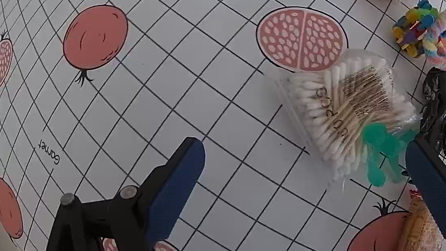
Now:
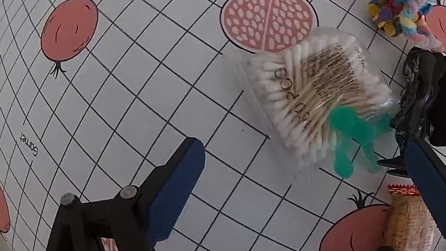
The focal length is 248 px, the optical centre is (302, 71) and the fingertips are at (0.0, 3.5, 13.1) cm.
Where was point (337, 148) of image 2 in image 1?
[368, 161]
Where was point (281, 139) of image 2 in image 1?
[320, 153]
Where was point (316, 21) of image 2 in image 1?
[345, 41]
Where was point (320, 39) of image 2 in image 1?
[355, 61]
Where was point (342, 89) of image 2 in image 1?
[375, 107]
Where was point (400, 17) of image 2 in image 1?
[423, 40]
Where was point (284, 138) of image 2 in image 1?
[322, 152]
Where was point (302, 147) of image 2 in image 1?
[339, 160]
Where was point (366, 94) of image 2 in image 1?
[394, 111]
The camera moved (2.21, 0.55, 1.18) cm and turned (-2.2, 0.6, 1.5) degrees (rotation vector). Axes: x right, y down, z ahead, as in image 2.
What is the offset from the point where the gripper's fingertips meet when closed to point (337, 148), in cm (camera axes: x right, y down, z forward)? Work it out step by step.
In image 1: (368, 161)
Lens distortion: too large to triangulate
Depth ≈ 13.7 cm
Right of the camera ≈ 2.0 cm
Down from the camera ≈ 4.5 cm
From the fingertips = (right, down, depth) - fingertips = (2.0, 4.5, 13.7) - (0.0, 3.5, 13.1) = (2.0, 1.0, 0.6) cm
Between the fingers? maybe
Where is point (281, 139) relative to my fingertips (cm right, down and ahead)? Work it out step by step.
In image 1: (320, 153)
Lens distortion: small
With the camera's turn undone = (320, 153) rotated by (2.2, -0.6, -1.5) degrees = (319, 142)
Shift in x = 319 - 281 = 38 px
Pixels from centre = 319 - 302 = 17 px
Depth = (focal length · move right - pixels from centre · move ahead) / shift = (248 · 2.21 - 17 · 1.18) / 38 = (548.08 - 20.06) / 38 = 528.02 / 38 = 13.9 cm
Right of the camera = (x - centre x) · depth / focal length = (281 - 302) · 13.9 / 248 = -1.2 cm
Down from the camera = (y - centre y) · depth / focal length = (139 - 71) · 13.9 / 248 = 3.8 cm
From the fingertips = (right, down, depth) - fingertips = (-1.2, 3.8, 13.9) - (0.0, 3.5, 13.1) = (-1.2, 0.3, 0.8) cm
Between the fingers? maybe
